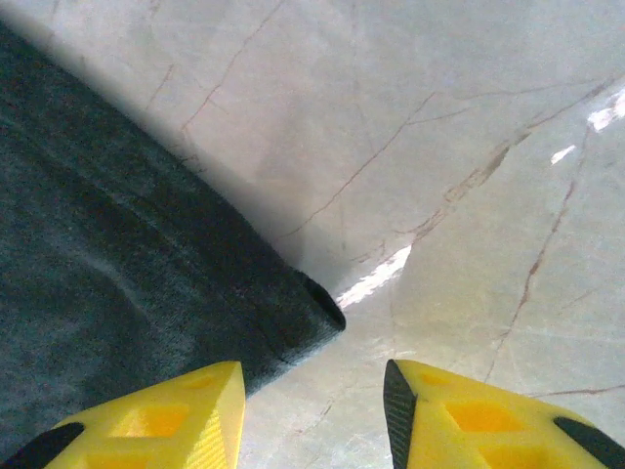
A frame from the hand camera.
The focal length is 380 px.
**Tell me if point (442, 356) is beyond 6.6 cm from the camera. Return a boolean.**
true

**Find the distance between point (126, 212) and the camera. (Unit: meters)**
0.093 m

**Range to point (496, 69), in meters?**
0.060 m

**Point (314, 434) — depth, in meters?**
0.136 m

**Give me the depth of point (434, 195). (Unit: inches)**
2.9 in

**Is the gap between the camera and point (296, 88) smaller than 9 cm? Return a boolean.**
true

